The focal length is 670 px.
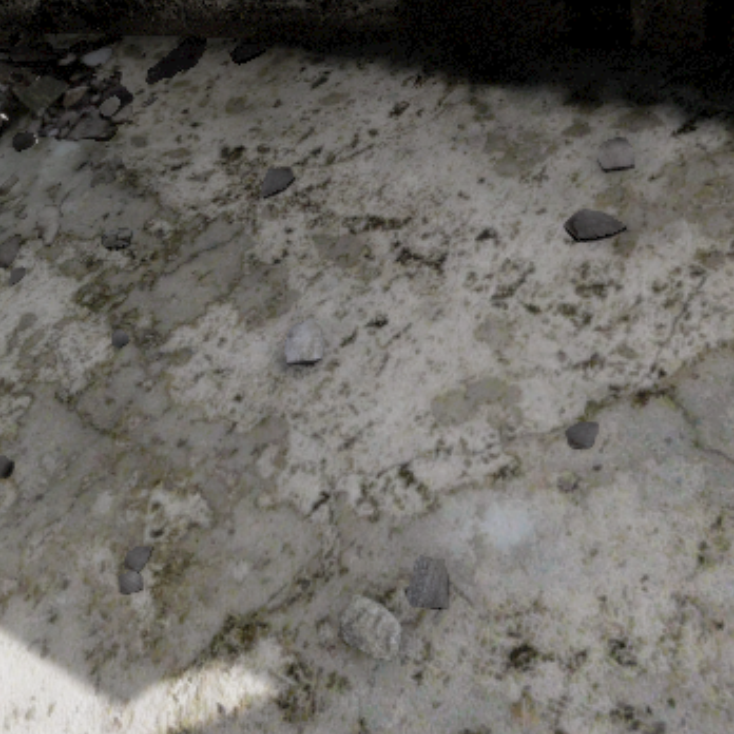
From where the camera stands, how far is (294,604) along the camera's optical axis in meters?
2.22

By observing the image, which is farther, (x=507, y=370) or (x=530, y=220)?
(x=530, y=220)

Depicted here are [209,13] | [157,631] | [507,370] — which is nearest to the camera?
[157,631]

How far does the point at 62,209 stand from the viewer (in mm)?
3439

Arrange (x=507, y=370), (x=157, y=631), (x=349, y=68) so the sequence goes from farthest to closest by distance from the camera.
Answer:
(x=349, y=68) → (x=507, y=370) → (x=157, y=631)

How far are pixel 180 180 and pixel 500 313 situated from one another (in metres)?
1.80

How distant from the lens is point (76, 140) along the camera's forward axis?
3.71m

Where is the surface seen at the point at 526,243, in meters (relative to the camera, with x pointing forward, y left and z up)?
(2.77, -0.60, 0.49)

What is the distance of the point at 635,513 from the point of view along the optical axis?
7.24 ft

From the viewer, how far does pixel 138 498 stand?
8.23 feet

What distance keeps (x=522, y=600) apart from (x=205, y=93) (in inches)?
120

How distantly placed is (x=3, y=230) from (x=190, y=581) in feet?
7.70

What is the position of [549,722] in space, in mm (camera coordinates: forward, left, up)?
(1969, -477, -969)

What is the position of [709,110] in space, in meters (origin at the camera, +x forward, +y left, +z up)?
(2.93, -1.33, 1.03)

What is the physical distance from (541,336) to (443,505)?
0.72m

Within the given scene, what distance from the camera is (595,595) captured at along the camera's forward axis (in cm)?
211

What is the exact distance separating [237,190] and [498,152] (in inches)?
47.9

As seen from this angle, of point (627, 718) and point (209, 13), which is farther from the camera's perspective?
point (209, 13)

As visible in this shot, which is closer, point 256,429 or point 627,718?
point 627,718

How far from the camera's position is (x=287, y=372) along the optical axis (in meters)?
2.67

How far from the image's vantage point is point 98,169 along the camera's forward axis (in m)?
3.54

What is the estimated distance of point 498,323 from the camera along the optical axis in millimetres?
2615

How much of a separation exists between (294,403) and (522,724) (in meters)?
1.26
